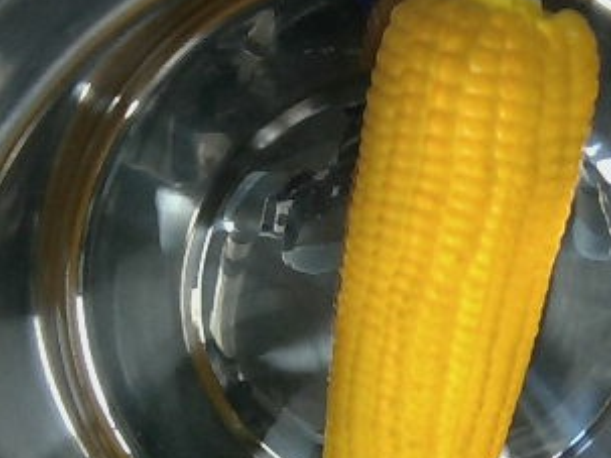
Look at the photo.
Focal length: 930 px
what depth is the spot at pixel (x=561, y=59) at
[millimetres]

194

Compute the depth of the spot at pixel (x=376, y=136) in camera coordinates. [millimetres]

206

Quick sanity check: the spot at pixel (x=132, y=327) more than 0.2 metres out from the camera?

Yes

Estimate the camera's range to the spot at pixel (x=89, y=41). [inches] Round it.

6

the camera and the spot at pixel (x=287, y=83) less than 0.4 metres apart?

Yes

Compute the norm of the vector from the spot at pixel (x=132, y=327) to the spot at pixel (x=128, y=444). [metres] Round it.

0.03

